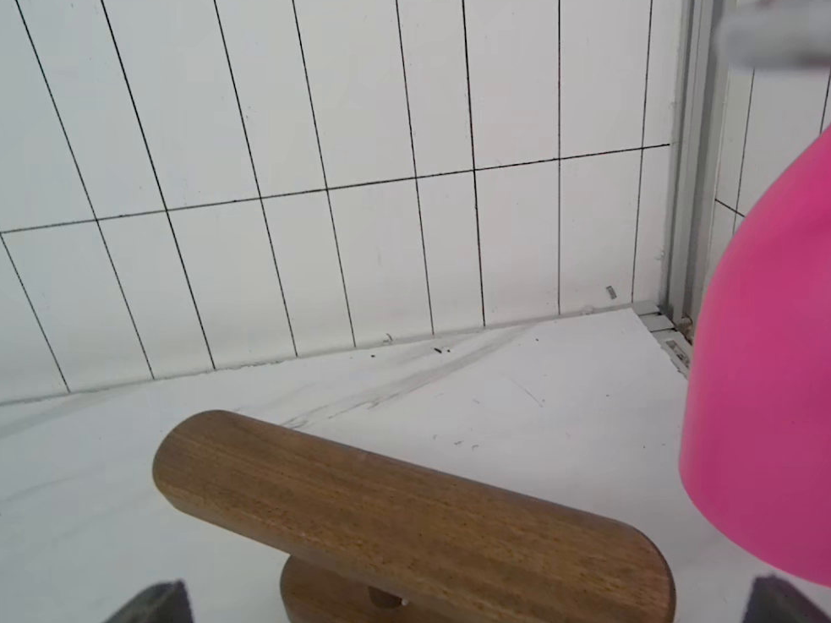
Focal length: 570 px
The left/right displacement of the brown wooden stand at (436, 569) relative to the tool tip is 0.5 in left.
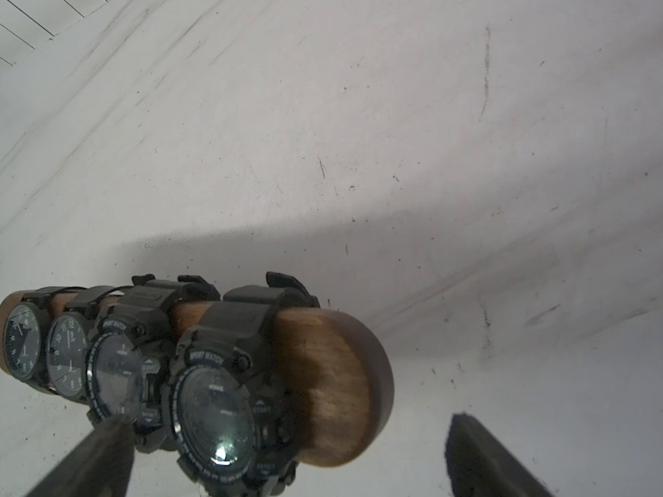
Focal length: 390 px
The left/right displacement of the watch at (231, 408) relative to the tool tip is 0.8 in left.
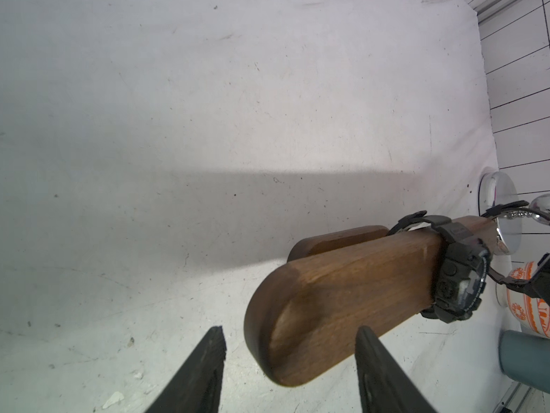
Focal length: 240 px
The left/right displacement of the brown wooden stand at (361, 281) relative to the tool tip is 1.5 in right.
